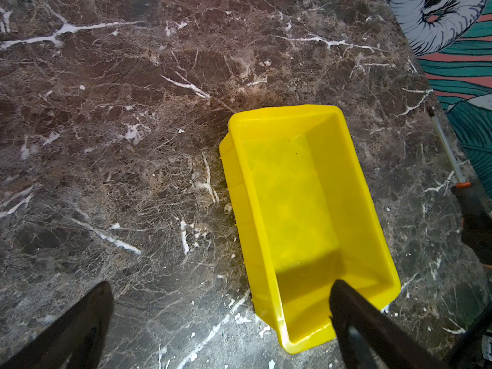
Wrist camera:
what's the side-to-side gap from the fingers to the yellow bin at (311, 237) Right 0.142 metres
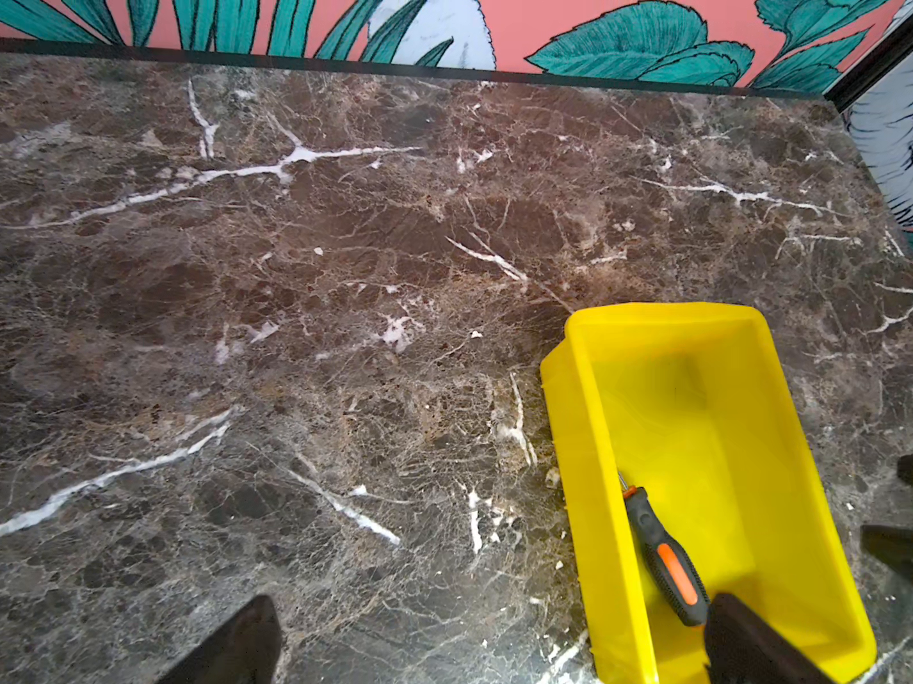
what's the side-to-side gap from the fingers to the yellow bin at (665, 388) Right 0.162 metres
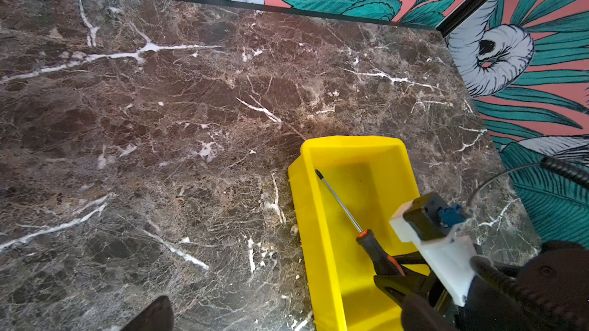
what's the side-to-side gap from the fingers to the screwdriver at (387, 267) Right 0.129 metres
